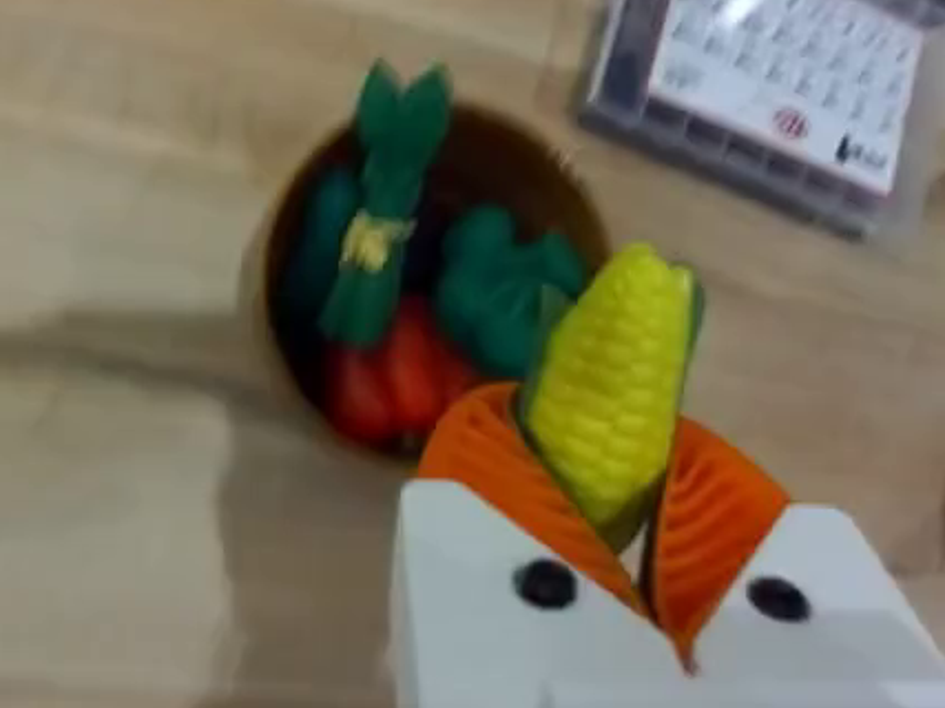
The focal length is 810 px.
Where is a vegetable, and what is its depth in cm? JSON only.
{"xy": [395, 383], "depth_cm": 31.4}
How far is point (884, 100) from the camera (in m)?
0.427
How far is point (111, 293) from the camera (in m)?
0.365
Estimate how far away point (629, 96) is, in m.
0.396
